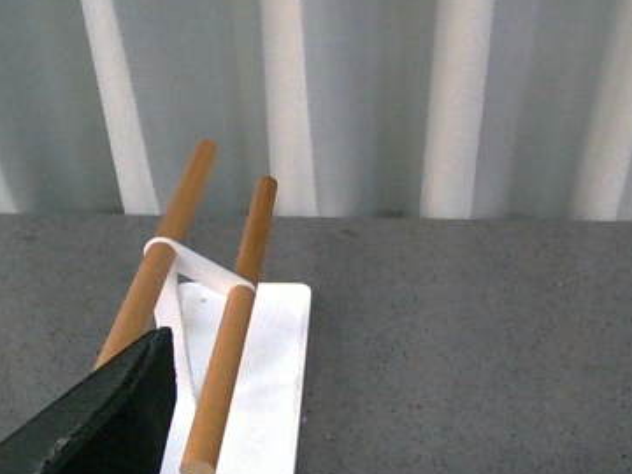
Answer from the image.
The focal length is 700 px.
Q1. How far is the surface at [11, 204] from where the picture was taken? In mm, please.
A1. 696 millimetres

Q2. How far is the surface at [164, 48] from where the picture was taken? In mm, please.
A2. 605 millimetres

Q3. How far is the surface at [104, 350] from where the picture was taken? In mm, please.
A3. 316 millimetres

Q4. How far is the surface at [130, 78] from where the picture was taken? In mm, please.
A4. 596 millimetres

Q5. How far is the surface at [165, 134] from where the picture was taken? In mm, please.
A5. 645 millimetres

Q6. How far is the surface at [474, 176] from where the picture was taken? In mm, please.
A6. 644 millimetres

